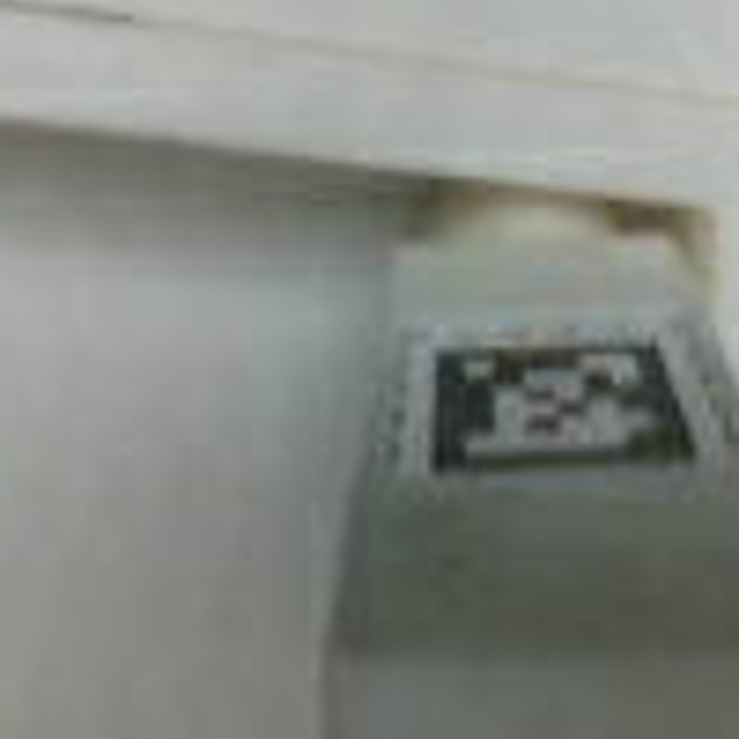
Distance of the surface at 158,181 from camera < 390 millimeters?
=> Yes.
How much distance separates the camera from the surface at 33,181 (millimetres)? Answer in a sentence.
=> The surface at 33,181 lies at roughly 157 millimeters from the camera.
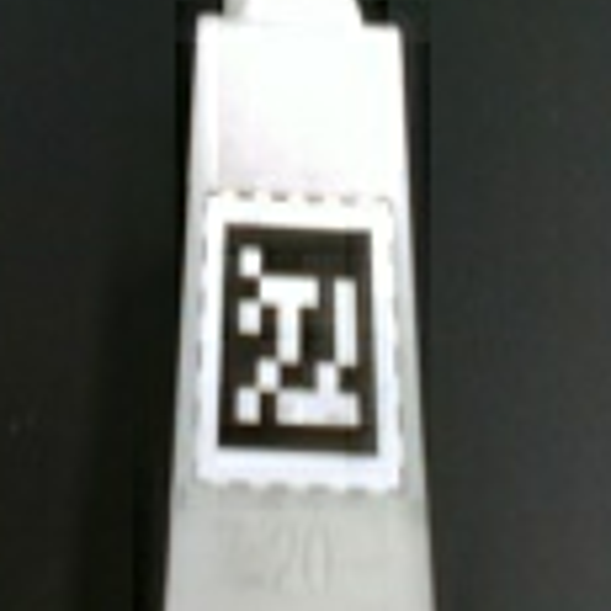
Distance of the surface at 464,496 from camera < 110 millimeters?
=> No.
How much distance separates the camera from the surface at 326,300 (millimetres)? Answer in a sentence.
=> The surface at 326,300 lies at roughly 109 millimeters from the camera.
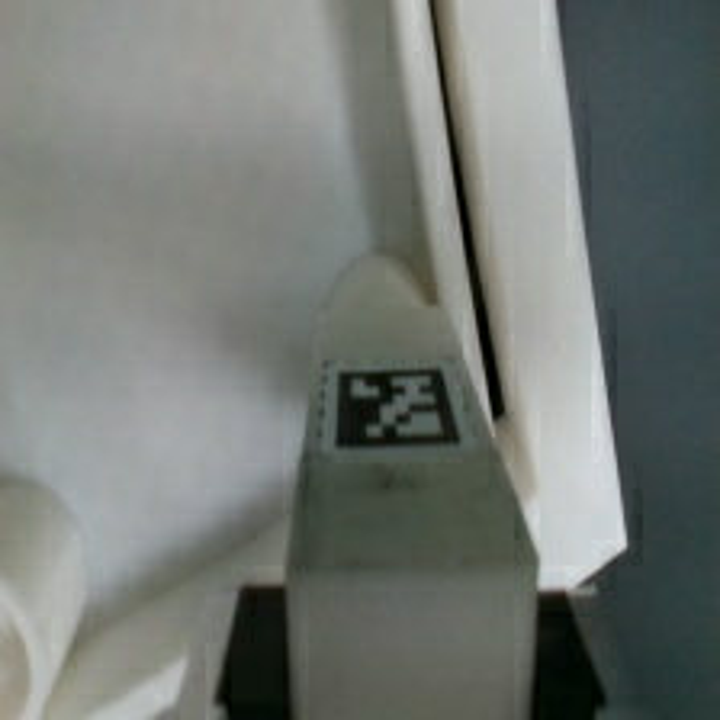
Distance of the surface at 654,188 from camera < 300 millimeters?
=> Yes.
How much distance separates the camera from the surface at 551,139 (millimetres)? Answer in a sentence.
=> The surface at 551,139 lies at roughly 114 millimeters from the camera.
